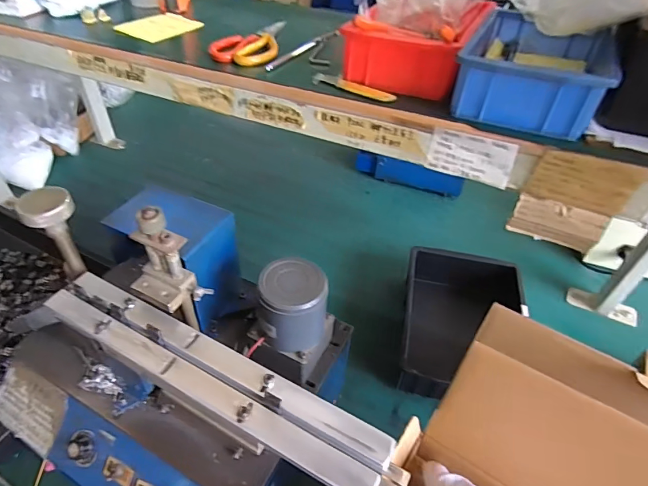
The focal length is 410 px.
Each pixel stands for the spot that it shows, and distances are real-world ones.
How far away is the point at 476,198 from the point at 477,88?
2.266ft

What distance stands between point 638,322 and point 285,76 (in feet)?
2.56

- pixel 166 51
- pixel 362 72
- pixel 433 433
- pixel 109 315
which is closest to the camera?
pixel 109 315

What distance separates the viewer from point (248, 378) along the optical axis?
353 mm

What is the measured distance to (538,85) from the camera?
400 millimetres

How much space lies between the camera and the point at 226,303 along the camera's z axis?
1.879ft

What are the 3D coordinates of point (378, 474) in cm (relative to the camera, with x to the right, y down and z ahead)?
(3.9, 17.2, 30.2)

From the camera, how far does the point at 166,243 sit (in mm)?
361

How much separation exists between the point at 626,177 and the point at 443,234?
0.56 m

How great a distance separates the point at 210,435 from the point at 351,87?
418 millimetres

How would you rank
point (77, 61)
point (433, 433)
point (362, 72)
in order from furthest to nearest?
point (77, 61)
point (362, 72)
point (433, 433)

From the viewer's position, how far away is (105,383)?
46.0 centimetres

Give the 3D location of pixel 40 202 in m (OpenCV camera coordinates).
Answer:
(-0.271, -0.038, 0.370)

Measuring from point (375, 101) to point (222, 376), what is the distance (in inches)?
13.20

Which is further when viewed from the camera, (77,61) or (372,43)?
(77,61)

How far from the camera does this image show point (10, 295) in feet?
2.46

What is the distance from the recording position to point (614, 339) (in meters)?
0.84

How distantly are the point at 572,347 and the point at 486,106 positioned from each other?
0.24 meters

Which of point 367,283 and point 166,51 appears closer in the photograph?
point 166,51

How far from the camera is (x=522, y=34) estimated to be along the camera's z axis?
53.7 cm

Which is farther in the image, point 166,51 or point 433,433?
point 166,51

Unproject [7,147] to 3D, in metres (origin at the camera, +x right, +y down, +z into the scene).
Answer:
(-0.880, -0.265, 1.071)

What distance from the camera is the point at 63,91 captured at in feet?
3.73
